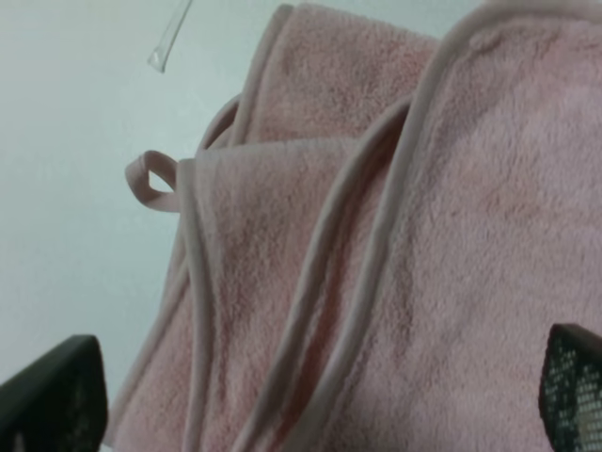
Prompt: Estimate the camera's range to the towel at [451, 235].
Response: The distance between the camera and the towel at [451, 235] comes out to 6.1in.

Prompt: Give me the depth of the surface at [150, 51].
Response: The camera sees the surface at [150, 51] at a depth of 9.4in.

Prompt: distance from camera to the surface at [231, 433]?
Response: The depth of the surface at [231, 433] is 6.7in.

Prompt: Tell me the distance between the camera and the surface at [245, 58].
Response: The surface at [245, 58] is at a depth of 8.9in.

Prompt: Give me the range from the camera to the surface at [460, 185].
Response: The surface at [460, 185] sits 6.1in from the camera.

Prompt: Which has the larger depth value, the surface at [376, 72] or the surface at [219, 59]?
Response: Looking at the surface at [376, 72] and the surface at [219, 59], the one further back is the surface at [219, 59].

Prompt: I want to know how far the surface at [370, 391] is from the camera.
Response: Along the camera's viewing axis, the surface at [370, 391] is 6.3in out.

